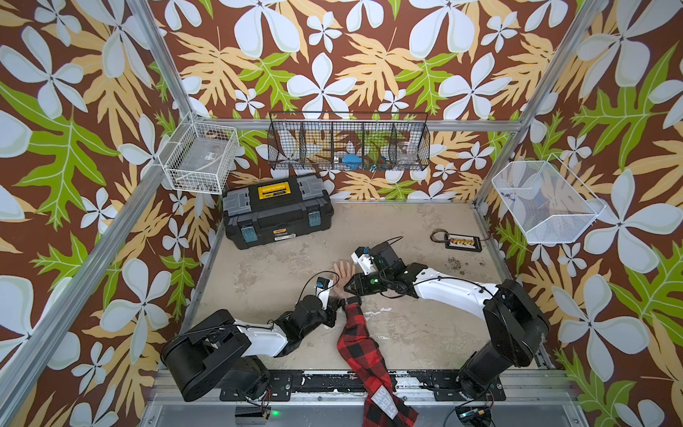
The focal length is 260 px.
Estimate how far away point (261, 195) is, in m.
1.006
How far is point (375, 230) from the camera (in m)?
1.120
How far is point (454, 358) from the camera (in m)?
0.820
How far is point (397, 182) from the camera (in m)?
1.190
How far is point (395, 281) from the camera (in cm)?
67.3
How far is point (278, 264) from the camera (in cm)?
102.5
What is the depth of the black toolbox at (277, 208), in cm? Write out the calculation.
Opposite edges: (271, 179), (283, 238)
Actual size ≈ 24.4 cm
Apparent size = √((283 - 271)² + (238 - 179)²) = 60 px
Depth = focal length · actual size / apparent size = 260 · 24.4 / 60 = 105.7 cm
